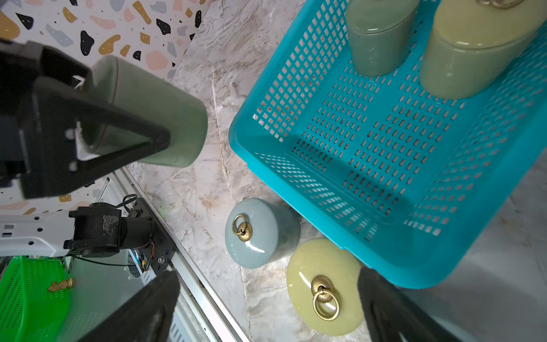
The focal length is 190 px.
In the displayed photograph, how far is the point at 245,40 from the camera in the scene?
0.47 m

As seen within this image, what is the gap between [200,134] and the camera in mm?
191

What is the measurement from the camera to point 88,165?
12.8 centimetres

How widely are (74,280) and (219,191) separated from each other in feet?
1.92

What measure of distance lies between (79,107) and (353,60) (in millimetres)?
322

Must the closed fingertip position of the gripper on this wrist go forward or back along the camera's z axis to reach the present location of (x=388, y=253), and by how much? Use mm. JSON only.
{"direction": "forward", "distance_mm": 69}

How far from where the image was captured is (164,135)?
0.525 feet

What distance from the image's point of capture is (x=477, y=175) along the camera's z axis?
0.16 m

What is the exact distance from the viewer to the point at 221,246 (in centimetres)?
36.1

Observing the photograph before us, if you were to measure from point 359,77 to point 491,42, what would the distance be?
0.15 metres

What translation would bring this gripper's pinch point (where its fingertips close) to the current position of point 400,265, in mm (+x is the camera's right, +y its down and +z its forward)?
(105, 20, 58)

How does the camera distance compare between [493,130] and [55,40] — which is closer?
[493,130]

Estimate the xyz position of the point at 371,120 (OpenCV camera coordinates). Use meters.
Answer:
(0.151, -0.067, 0.281)

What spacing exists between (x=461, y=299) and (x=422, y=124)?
0.19m

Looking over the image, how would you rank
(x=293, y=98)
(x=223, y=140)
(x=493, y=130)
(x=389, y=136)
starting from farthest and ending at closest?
(x=223, y=140) → (x=293, y=98) → (x=389, y=136) → (x=493, y=130)

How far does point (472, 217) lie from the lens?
0.14 metres

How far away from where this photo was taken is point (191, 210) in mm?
418

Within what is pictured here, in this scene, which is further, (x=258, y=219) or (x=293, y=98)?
(x=293, y=98)

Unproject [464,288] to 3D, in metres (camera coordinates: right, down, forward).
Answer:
(0.208, 0.117, 0.203)

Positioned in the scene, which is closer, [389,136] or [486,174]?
[486,174]

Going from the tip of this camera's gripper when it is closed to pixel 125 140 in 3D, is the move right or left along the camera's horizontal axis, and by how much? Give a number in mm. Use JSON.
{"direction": "left", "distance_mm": 112}

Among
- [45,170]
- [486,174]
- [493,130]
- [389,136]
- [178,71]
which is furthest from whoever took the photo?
[178,71]

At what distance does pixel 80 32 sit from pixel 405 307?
0.74 metres

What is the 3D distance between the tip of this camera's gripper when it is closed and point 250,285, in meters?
0.26

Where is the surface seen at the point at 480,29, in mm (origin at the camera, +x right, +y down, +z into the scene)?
(188, -116, 170)

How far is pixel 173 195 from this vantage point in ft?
1.51

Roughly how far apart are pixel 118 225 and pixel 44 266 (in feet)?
1.44
